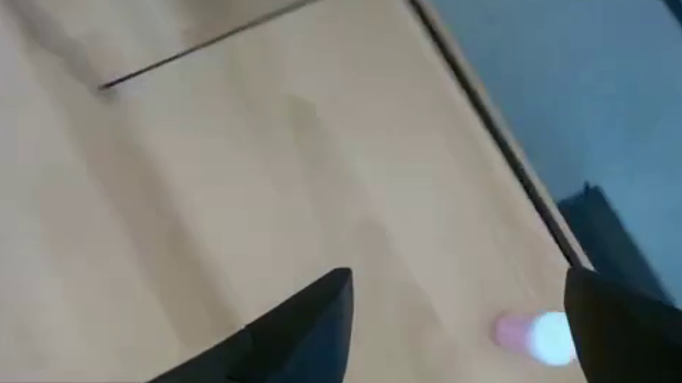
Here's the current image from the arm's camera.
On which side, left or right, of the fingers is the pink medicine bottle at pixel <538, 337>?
right
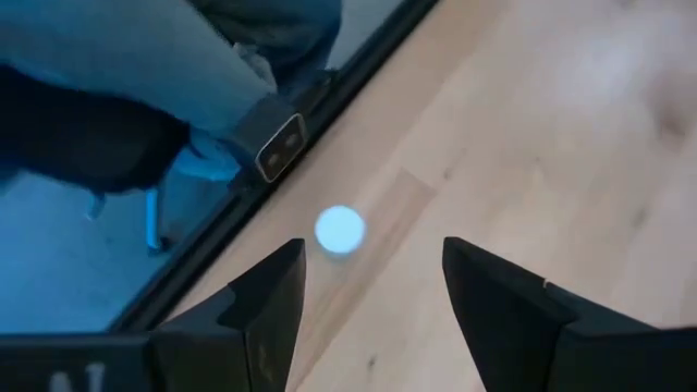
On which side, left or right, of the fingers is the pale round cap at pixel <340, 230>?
left
